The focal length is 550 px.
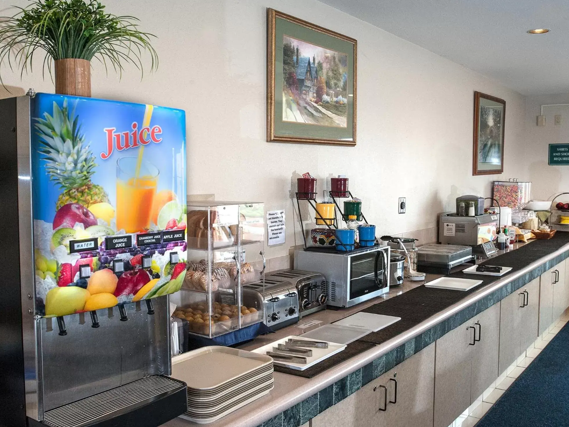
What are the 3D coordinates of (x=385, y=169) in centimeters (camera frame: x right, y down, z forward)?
(66, -29, 360)

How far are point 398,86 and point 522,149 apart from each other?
3305mm

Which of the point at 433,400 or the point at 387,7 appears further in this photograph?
the point at 387,7

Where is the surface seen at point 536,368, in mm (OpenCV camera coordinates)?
(1857, 1145, 4043)

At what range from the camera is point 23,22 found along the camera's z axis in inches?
50.0

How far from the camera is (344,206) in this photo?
9.99ft

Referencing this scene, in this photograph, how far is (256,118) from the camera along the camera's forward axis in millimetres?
2563

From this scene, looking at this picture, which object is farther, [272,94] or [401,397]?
[272,94]

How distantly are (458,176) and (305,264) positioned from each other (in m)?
2.55

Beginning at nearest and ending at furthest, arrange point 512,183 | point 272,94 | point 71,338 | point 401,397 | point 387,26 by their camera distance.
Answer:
point 71,338 → point 401,397 → point 272,94 → point 387,26 → point 512,183

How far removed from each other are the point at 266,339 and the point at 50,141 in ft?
4.07

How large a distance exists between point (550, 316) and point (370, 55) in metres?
2.68

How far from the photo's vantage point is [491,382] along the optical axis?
126 inches

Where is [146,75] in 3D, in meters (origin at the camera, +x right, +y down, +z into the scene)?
(-0.51, -0.51, 2.04)

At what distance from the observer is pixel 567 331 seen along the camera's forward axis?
5049mm

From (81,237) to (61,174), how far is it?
13cm

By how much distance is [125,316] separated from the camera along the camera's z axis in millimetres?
1286

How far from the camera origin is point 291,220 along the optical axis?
9.32 feet

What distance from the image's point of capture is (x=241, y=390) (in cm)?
143

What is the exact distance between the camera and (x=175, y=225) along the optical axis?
4.28 feet

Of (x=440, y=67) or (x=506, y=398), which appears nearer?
(x=506, y=398)

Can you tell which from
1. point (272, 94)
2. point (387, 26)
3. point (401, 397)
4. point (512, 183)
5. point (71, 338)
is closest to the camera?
point (71, 338)

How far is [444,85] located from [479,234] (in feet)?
3.97
